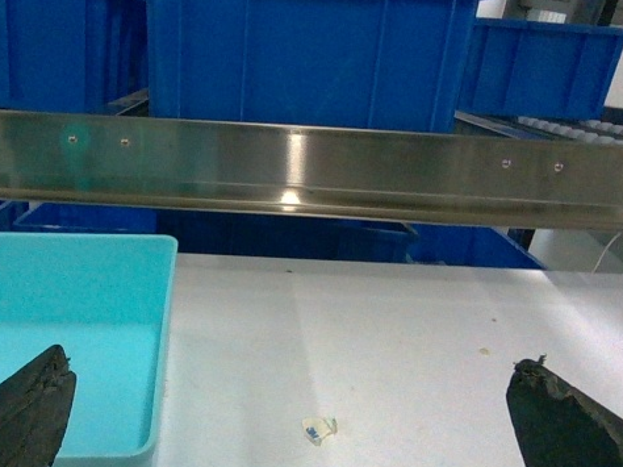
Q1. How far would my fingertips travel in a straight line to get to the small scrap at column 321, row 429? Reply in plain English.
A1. 35.7 cm in a straight line.

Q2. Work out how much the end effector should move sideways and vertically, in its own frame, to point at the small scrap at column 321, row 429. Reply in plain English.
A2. It's 5.3 cm right and 27.6 cm down.

